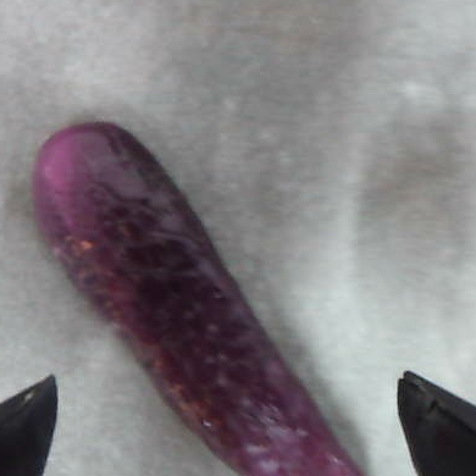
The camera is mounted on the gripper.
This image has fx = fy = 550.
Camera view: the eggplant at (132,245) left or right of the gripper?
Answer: left
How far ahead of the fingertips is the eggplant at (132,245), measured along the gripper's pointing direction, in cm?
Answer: approximately 3.6 centimetres
